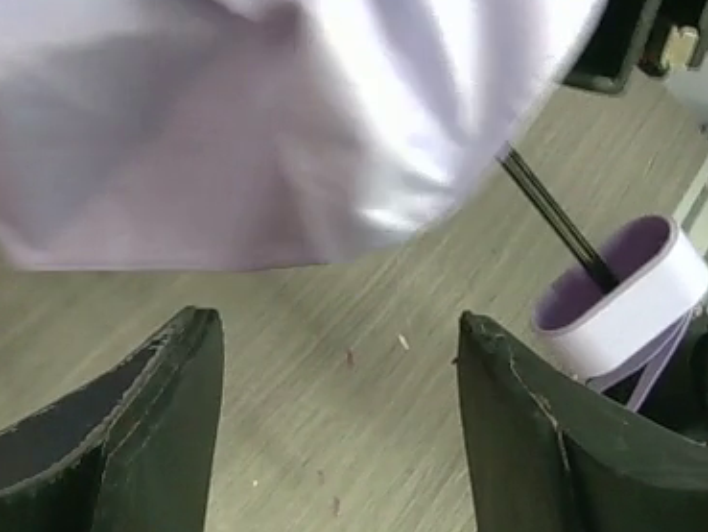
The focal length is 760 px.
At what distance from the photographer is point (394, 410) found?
396mm

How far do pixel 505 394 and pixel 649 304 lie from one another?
0.13 metres

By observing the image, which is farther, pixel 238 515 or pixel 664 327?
pixel 238 515

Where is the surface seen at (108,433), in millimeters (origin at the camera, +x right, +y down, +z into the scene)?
(-28, 19, 88)

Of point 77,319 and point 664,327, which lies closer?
point 664,327

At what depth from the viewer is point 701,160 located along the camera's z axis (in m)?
0.60

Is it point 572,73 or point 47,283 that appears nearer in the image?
point 572,73

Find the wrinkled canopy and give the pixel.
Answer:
(221, 22)

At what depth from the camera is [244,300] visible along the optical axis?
372 millimetres

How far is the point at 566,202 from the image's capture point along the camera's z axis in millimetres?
507

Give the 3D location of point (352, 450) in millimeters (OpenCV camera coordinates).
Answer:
(-1, 91, 377)

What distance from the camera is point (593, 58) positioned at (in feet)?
0.54

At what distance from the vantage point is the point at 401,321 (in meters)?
0.41

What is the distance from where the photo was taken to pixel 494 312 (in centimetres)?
44.8

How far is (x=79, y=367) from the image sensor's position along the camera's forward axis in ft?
1.07

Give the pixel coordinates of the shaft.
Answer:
[557,214]

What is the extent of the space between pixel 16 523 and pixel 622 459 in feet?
0.18

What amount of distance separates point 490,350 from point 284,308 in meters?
0.27

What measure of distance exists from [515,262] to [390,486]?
164 mm
